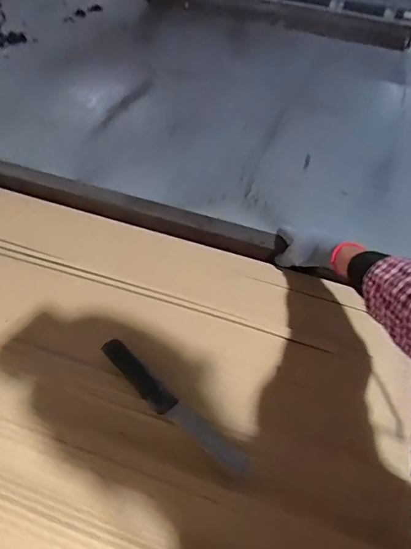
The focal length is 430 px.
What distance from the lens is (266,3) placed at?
60.76 inches

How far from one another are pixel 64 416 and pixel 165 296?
21.7cm

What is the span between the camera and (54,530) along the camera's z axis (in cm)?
43.3

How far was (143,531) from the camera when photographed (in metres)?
0.439

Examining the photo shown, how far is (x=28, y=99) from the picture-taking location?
1166mm

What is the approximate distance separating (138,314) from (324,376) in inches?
10.82

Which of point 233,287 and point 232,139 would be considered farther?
point 232,139

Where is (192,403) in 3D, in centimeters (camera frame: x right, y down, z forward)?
(-1.6, 16.1, 53.5)

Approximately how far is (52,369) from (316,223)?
1.166 meters

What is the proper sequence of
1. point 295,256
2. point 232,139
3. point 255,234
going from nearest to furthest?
point 295,256 < point 255,234 < point 232,139

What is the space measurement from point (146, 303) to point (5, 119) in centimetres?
80.3

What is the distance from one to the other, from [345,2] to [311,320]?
134.5cm

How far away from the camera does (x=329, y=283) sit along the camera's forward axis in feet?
2.274

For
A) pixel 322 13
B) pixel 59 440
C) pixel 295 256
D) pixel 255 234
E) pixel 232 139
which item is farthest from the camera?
pixel 322 13

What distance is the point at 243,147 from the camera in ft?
3.874

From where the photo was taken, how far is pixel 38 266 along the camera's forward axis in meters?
0.682

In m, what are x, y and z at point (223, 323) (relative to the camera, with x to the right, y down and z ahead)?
(0.027, 0.073, 0.631)

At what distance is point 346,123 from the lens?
1.202m

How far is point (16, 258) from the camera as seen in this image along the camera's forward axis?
0.695 metres

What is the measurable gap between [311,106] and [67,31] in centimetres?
86.4

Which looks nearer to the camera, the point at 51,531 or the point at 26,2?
the point at 51,531

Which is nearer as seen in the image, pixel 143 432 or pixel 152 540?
pixel 152 540

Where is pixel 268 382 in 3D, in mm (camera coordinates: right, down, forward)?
(83, 140, 559)
